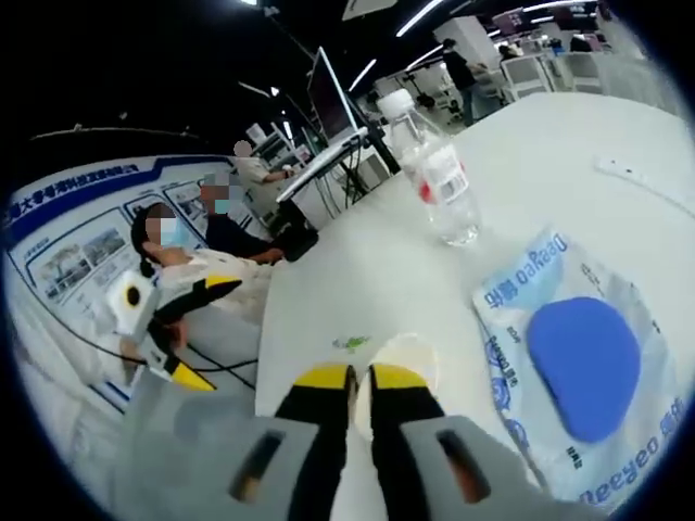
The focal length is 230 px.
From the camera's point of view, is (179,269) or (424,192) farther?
(179,269)

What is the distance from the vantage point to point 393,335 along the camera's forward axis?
0.214 m

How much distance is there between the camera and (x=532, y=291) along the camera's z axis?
0.139 m

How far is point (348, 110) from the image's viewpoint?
425 millimetres

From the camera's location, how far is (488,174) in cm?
31.4

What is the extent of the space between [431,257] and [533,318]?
0.149 meters

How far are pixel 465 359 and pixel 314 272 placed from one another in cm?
32.1

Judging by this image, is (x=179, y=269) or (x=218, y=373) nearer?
(x=218, y=373)

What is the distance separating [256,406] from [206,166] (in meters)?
4.674

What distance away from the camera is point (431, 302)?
0.215 metres

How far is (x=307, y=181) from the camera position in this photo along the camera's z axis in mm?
474

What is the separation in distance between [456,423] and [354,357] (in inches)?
7.09

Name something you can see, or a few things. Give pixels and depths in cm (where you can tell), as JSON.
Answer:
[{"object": "cup", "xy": [403, 352]}, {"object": "bench", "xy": [358, 270], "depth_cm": 33.6}]

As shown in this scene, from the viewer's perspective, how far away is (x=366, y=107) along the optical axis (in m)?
4.575

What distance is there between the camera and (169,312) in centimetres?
20.6

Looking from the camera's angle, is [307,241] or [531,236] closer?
[531,236]

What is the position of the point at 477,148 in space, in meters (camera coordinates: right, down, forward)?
(0.267, -0.258, 0.410)

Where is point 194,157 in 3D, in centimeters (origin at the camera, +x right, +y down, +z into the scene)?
(-302.5, -197.2, 309.8)
